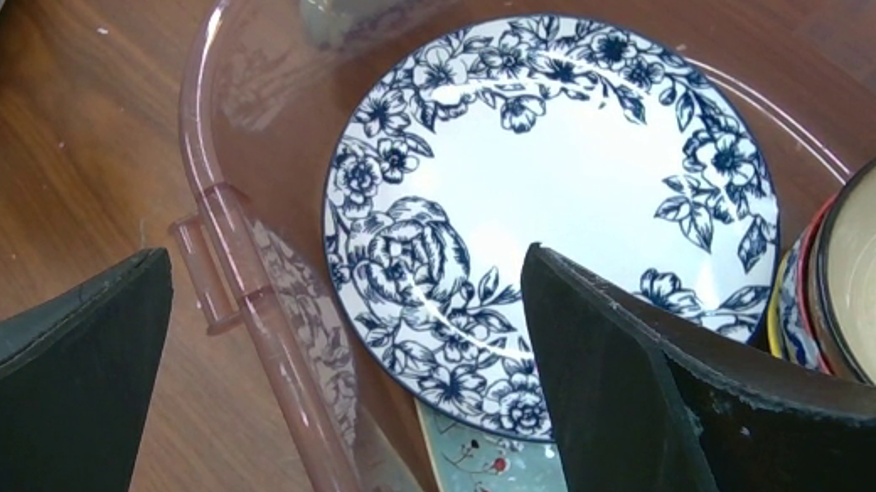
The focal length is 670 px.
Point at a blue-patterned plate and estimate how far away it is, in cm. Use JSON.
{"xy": [563, 133], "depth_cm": 35.0}
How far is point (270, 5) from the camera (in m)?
0.277
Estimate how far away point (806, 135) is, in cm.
36.0
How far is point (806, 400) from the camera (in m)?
0.063
